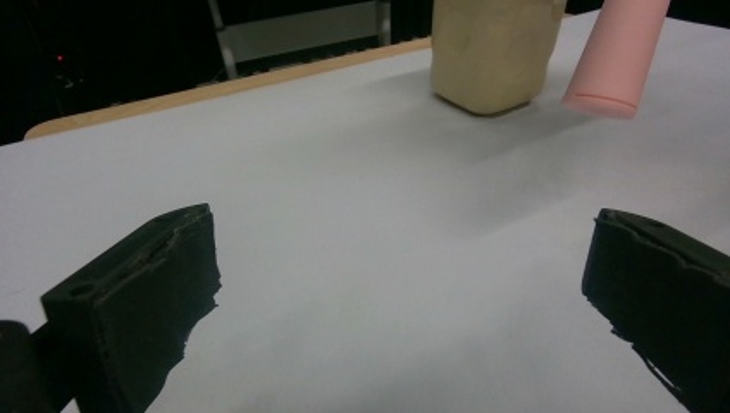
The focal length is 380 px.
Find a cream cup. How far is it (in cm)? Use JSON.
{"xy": [489, 52], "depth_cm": 28.5}
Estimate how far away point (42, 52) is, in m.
1.078
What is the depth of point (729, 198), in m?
0.230
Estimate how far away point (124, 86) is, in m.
1.562
